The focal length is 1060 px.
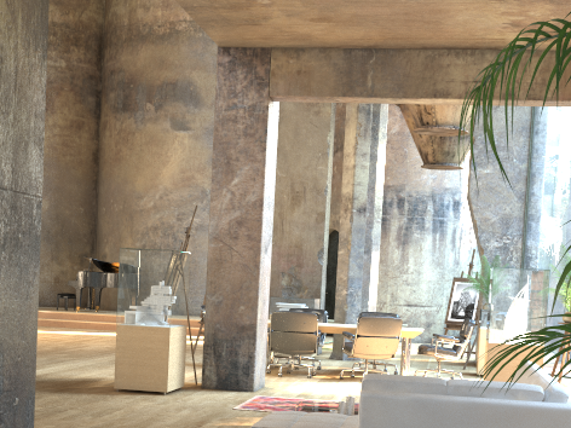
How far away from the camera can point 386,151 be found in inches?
1001

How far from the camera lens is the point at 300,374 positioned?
14.7 metres

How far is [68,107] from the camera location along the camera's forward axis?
1085 inches

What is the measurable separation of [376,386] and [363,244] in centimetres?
1160

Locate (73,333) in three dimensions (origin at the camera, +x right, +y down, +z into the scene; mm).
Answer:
(-4388, 2445, 21724)

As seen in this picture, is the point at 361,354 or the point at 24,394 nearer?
the point at 24,394

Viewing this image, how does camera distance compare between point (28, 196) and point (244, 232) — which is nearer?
point (28, 196)

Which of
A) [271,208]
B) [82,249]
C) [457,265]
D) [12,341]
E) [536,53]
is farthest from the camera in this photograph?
[82,249]

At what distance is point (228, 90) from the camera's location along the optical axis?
12211 millimetres

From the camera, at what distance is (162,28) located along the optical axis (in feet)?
86.7

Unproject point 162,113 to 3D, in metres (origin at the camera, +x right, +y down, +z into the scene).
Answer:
(-2.99, -2.42, 26.27)

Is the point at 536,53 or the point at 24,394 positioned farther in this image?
the point at 536,53

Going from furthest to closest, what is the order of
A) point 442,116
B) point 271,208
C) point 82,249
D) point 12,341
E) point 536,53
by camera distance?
1. point 82,249
2. point 442,116
3. point 271,208
4. point 536,53
5. point 12,341

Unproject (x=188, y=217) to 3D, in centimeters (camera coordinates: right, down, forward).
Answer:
(-237, 8, 2602)

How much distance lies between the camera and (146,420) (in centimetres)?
911

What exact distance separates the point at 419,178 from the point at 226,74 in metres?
13.5

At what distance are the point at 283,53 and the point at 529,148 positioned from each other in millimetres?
7160

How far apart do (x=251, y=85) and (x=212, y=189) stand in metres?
1.23

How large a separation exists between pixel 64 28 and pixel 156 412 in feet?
64.2

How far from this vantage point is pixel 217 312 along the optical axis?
12048mm

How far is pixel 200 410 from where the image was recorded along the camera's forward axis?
10.00 meters

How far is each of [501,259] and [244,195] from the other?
7176 millimetres

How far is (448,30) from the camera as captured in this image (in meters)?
11.0
